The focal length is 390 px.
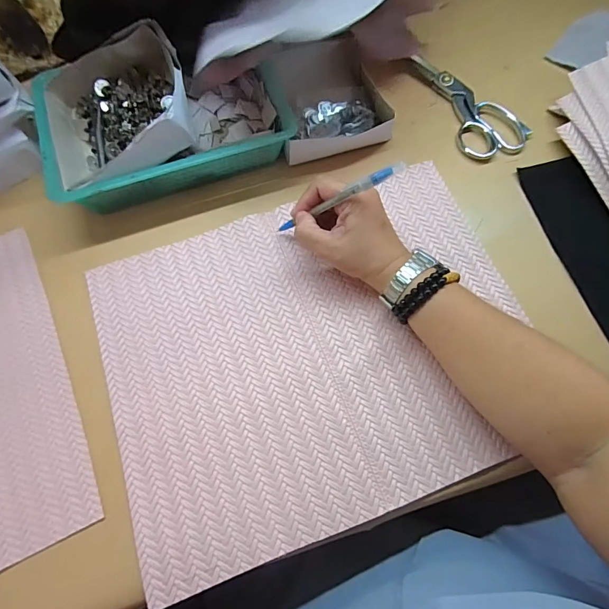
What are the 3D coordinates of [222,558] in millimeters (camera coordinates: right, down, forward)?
(-64, 199, 309)

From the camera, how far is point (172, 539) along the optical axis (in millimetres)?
314

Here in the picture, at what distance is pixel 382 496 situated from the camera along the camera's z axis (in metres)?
0.323

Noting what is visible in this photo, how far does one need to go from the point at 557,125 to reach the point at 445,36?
0.207m

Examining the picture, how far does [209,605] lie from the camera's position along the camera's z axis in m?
0.447

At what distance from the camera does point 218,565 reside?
12.09 inches

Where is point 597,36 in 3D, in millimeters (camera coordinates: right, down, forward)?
(363, -332, 487)

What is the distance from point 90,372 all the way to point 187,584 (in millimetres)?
197

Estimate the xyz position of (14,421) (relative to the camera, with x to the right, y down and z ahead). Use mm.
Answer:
(-258, 104, 350)

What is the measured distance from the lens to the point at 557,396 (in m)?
0.264

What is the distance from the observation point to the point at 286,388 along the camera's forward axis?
14.16 inches

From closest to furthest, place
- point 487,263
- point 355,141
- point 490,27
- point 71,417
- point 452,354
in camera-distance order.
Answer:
point 452,354 < point 71,417 < point 487,263 < point 355,141 < point 490,27

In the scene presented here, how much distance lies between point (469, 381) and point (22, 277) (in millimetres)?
432

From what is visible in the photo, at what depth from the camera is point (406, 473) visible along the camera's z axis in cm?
33.0

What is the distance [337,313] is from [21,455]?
0.999 ft

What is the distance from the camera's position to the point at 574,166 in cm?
42.2

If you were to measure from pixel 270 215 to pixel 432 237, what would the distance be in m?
0.171

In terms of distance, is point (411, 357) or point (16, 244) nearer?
point (411, 357)

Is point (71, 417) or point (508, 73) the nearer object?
point (71, 417)

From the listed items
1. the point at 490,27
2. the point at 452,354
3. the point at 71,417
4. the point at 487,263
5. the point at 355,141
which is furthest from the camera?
the point at 490,27

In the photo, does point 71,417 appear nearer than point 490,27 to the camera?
Yes

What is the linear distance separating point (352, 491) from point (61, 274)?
0.350 meters

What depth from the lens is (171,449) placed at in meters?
0.341
